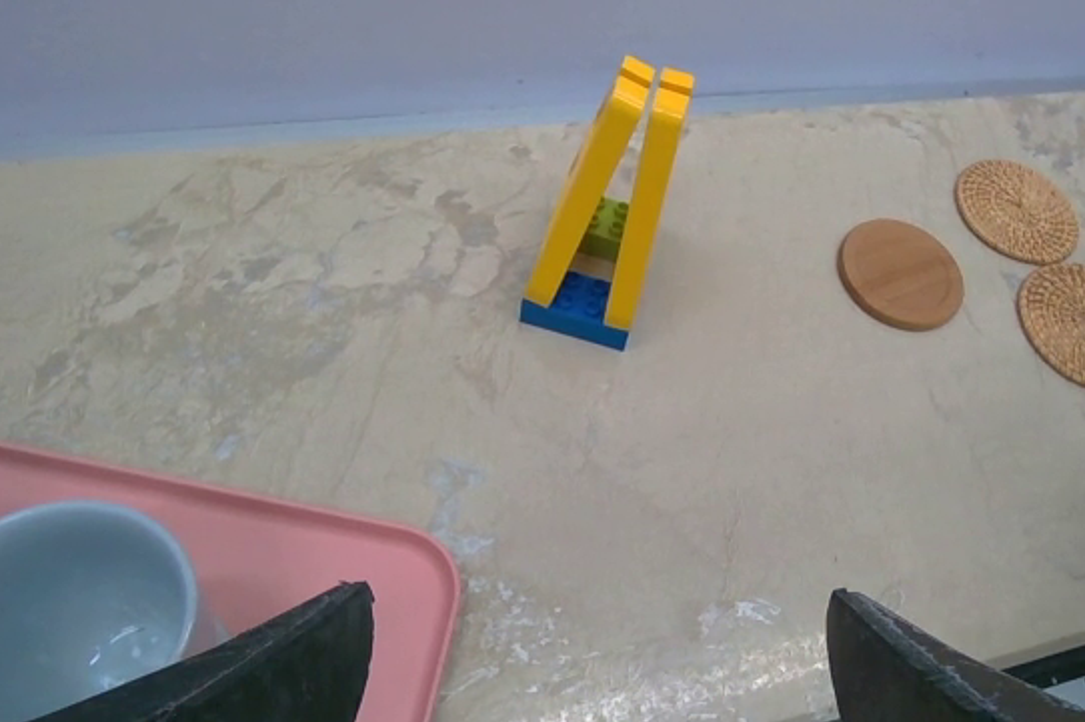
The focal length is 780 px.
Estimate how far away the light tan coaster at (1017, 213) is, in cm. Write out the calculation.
Real span ≈ 10.0 cm
Edges: (959, 176), (1074, 245)
Span in the image = √((1074 − 959)² + (245 − 176)²) = 134 px
Depth = focal length × real span ÷ span in the image = 780 × 10.0 ÷ 134 = 58.2 cm
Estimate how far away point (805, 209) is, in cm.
54.5
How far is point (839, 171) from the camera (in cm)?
56.8
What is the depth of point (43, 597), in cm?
29.4
